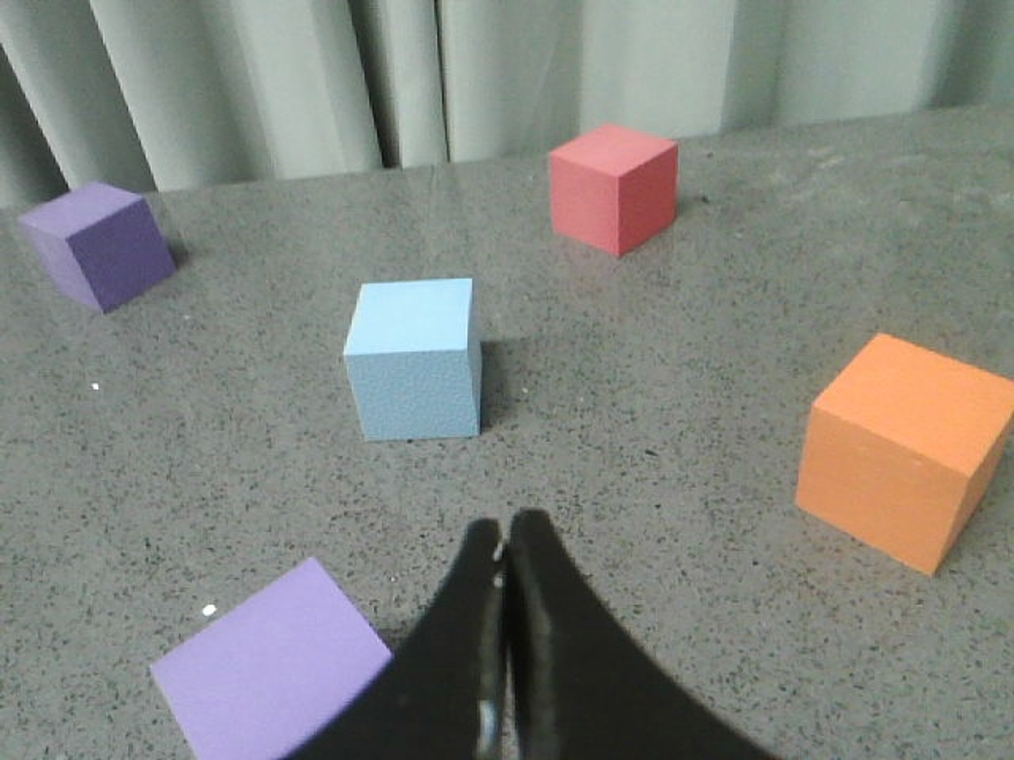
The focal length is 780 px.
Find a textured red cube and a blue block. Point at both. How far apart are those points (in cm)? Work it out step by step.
Textured red cube: at (610, 174), depth ≈ 49.1 cm
Blue block: at (414, 355), depth ≈ 37.1 cm
Offset in the image plane ≈ 15.9 cm
Depth offset = 49.1 − 37.1 = 12.0 cm
Straight-line distance = √(offset in the image plane² + depth offset²) = √(15.9² + 12.0²) = 19.9 cm
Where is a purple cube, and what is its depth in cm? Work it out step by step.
Location: (97, 238)
Edges: (72, 192), (131, 297)
Apparent size = √((131 − 72)² + (297 − 192)²) = 120 px
Physical size ≈ 8.1 cm
Distance = focal length × physical size / apparent size = 780 × 8.1 / 120 = 52.6 cm
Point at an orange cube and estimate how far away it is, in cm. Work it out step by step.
Location: (907, 434)
Edges: (854, 536), (944, 356)
Apparent size = √((944 − 854)² + (536 − 356)²) = 201 px
Physical size ≈ 8.3 cm
Distance = focal length × physical size / apparent size = 780 × 8.3 / 201 = 32.2 cm
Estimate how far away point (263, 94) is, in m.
0.645
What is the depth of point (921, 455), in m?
0.286
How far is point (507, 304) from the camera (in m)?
0.493
